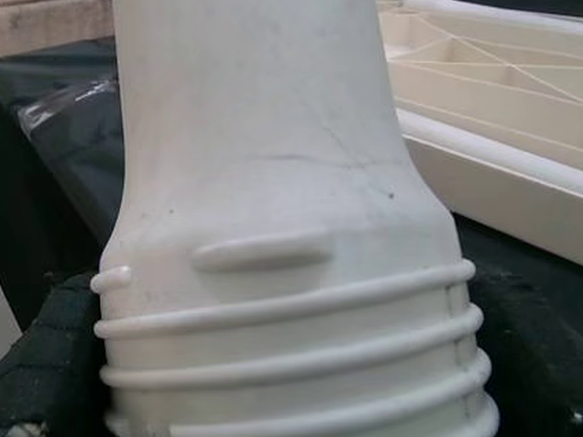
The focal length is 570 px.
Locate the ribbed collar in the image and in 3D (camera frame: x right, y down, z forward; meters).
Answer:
(288,398), at (0.000, 0.019, 0.059)

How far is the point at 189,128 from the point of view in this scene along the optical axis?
6.5 centimetres

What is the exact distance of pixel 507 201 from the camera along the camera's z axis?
29.9cm

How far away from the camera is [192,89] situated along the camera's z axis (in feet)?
0.215

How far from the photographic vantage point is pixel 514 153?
30.7 cm

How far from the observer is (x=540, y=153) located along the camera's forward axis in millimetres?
337

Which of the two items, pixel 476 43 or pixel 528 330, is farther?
pixel 476 43

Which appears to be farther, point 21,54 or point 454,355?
point 21,54

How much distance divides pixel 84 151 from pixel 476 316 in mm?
391

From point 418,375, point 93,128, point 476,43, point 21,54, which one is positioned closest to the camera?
point 418,375

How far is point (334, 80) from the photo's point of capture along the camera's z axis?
69 mm

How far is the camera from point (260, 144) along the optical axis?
0.064 metres

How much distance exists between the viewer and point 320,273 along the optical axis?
0.201 ft

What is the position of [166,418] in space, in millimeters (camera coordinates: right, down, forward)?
(-14, 22, 61)

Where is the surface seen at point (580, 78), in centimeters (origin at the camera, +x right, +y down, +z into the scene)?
(20.9, -10.2, 43.2)

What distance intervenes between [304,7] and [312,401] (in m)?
0.045

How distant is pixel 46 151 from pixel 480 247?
32.0 centimetres
